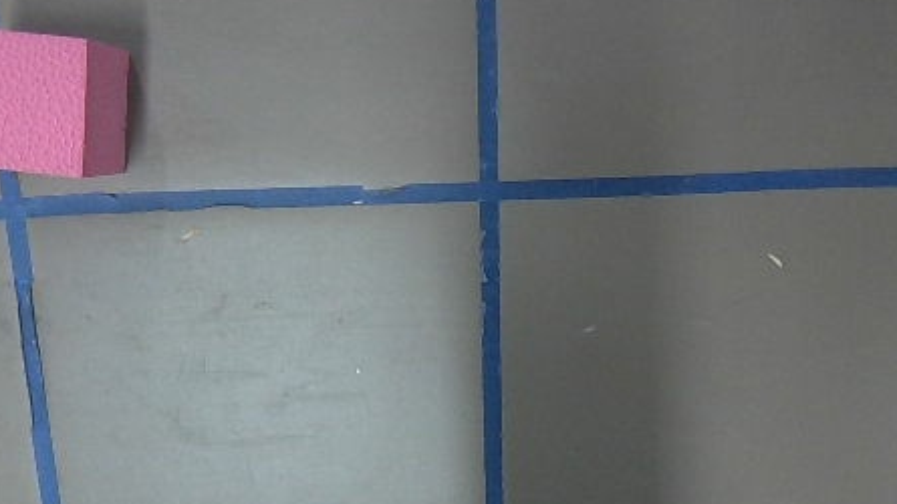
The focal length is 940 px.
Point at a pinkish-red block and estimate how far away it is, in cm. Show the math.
Pixel: (37, 103)
Edges: (28, 172), (42, 36)
Span in the image = sqrt((42 - 28)^2 + (172 - 36)^2) = 137 px
Physical span ≈ 5.9 cm
Distance = focal length * physical span / span in the image = 940 * 5.9 / 137 = 40.5 cm
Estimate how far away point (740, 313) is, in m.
0.499
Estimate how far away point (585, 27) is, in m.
0.464
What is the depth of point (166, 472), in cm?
51.4
